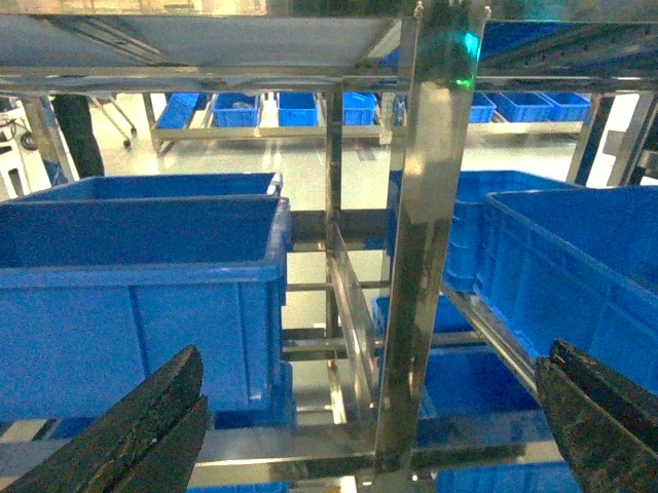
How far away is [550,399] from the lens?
9.7 cm

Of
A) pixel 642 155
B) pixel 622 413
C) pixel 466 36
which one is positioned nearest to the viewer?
pixel 622 413

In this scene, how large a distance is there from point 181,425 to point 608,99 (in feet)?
3.973

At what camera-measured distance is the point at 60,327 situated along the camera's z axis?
0.396 metres

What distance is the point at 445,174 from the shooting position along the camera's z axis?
0.875 feet

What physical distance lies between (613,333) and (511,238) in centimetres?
21.1

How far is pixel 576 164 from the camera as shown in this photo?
42.91 inches

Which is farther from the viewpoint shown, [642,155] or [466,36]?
[642,155]

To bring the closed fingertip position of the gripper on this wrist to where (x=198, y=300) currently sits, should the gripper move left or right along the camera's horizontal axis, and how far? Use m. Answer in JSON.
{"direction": "left", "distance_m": 0.142}

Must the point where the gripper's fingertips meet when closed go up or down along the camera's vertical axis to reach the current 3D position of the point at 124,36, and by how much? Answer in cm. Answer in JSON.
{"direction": "up", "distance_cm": 22.5}

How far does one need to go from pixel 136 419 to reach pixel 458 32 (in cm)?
23.5

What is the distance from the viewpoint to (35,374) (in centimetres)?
41.6

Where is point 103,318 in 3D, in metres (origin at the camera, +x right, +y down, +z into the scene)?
(-0.224, 0.059, 0.394)

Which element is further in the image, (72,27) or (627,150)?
(627,150)

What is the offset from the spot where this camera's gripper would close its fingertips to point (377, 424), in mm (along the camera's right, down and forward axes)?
(27, 134, 287)

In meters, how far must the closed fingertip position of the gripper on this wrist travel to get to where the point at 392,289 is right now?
0.217

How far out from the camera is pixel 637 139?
1.015 meters

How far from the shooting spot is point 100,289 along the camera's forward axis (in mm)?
381

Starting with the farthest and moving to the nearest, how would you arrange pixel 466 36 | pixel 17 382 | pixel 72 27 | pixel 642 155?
pixel 642 155
pixel 17 382
pixel 72 27
pixel 466 36

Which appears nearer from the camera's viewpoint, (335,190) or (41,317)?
(41,317)

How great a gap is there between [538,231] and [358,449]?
327 millimetres

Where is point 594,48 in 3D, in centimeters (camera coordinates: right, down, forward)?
(25.5, -20.9, 41.2)

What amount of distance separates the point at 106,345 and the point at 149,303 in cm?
6.7

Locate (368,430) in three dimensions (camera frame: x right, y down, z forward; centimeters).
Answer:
(3.1, 18.5, 44.0)

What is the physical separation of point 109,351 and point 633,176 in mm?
1202

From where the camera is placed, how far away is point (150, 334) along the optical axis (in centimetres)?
40.7

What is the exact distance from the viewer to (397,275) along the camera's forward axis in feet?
0.995
